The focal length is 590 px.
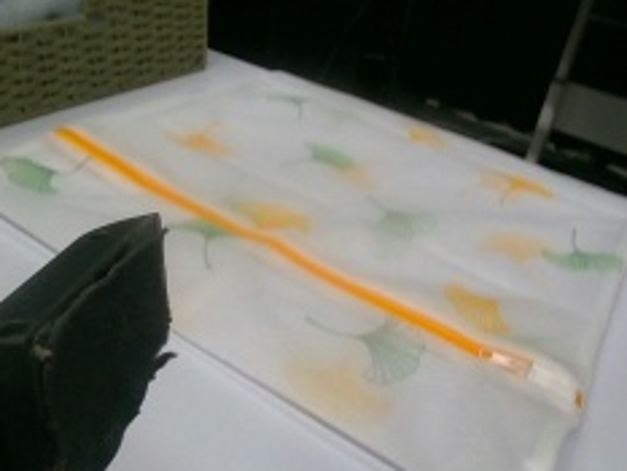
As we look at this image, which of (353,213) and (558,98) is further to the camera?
(558,98)

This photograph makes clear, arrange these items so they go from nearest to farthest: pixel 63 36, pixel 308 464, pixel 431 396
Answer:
1. pixel 308 464
2. pixel 431 396
3. pixel 63 36

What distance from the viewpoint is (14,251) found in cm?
33.6

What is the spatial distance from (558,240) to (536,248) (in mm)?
26

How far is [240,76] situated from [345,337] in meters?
0.40

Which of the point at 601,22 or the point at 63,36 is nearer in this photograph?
the point at 63,36

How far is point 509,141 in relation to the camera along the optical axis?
7.007ft

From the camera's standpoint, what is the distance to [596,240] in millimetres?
424

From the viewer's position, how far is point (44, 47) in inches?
18.30

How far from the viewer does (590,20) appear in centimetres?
172.0

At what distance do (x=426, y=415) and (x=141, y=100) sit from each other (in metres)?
0.40

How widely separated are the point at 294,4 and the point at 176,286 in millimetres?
1580

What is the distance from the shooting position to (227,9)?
1712 millimetres

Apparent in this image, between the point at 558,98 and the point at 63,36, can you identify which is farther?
the point at 558,98

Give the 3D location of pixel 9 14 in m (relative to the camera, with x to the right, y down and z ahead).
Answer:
(-0.221, -0.161, 0.431)

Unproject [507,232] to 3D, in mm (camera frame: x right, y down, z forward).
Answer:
(141, -2, 418)

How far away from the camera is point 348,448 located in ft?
0.83

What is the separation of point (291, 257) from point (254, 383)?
102 millimetres

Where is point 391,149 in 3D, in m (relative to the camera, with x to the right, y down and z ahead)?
(0.070, -0.076, 0.514)

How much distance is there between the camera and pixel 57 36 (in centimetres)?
47.0

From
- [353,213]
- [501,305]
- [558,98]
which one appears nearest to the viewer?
[501,305]

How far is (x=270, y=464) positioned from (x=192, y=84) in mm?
441

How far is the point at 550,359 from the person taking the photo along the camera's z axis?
0.31 metres
